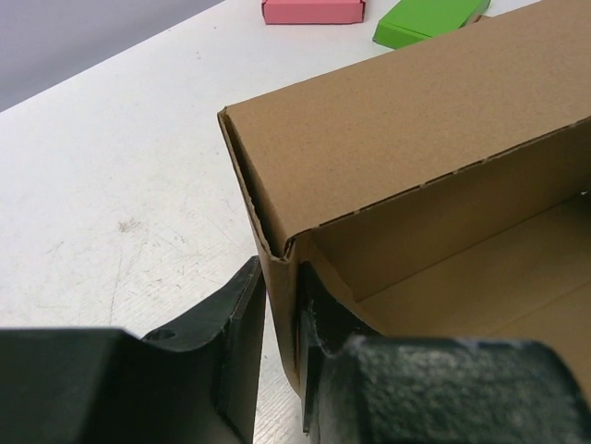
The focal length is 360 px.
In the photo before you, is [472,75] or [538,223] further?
[538,223]

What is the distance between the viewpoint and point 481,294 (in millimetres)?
263

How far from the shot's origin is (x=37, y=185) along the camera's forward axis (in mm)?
360

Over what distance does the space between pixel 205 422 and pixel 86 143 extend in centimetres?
40.3

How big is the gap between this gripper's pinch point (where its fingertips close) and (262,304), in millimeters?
23

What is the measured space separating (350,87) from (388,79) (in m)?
0.01

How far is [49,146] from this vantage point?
389 mm

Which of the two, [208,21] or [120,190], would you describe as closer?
[120,190]

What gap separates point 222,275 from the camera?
288 mm

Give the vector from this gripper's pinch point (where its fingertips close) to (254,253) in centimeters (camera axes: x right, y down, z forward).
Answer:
(-2.7, 0.5, 14.6)

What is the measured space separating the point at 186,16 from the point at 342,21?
231 millimetres

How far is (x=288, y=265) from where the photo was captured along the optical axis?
0.342 ft

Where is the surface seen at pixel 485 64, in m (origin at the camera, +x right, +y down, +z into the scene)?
(0.070, -0.059, 0.132)

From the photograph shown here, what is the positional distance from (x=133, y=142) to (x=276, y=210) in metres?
0.33

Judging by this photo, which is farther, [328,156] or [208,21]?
[208,21]

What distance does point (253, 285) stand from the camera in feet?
0.37

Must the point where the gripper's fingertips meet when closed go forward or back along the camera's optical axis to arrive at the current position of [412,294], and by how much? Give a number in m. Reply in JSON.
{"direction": "forward", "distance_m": 0.116}

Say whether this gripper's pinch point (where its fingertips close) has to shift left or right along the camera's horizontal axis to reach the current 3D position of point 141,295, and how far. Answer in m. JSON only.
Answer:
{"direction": "left", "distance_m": 0.115}

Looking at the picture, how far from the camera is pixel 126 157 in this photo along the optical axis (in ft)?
1.21

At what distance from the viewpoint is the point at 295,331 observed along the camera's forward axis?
0.14 meters

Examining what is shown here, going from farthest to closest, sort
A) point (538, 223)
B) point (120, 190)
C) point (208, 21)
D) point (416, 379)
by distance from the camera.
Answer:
point (208, 21), point (120, 190), point (538, 223), point (416, 379)

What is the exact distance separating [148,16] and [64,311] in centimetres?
41.0

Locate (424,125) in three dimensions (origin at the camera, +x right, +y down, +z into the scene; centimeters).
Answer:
(4.2, -3.2, 11.7)

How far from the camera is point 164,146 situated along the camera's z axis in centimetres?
37.1

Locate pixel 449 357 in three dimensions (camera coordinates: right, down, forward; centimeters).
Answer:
(1.4, 1.2, 3.2)

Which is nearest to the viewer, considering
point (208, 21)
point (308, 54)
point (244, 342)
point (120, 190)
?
point (244, 342)

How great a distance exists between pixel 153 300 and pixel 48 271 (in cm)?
10.4
